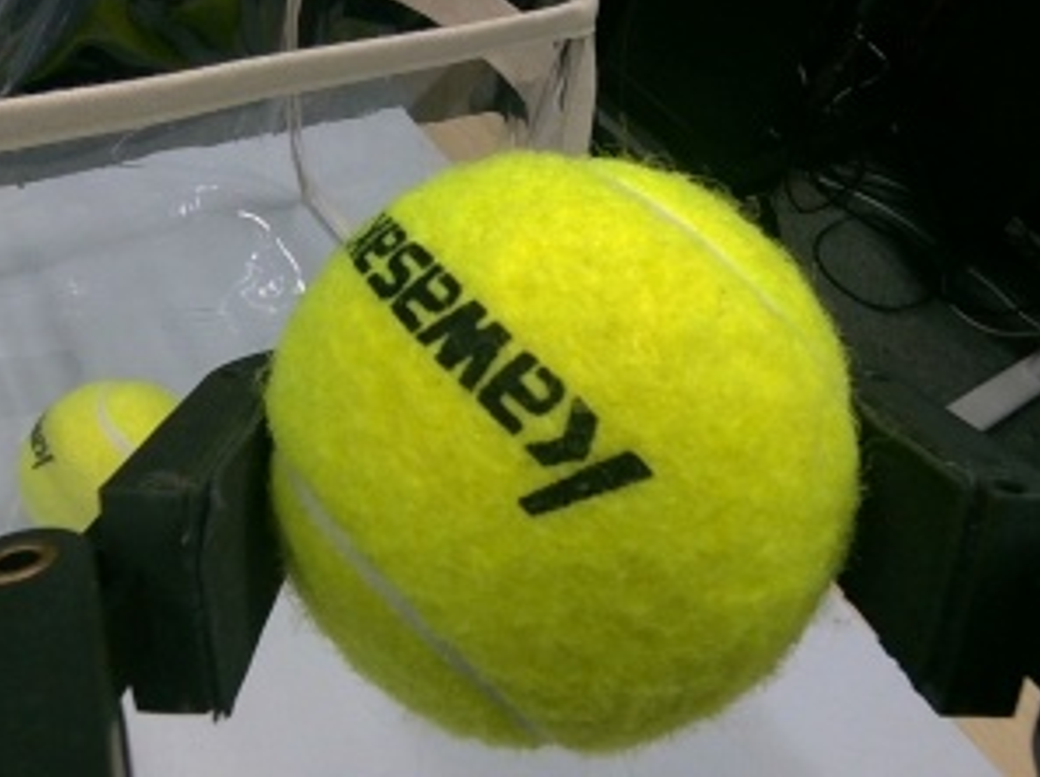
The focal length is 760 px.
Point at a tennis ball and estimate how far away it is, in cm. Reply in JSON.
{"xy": [569, 481], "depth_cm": 6.5}
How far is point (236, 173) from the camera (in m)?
0.46
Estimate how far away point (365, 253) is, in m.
0.08
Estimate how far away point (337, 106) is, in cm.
50.4
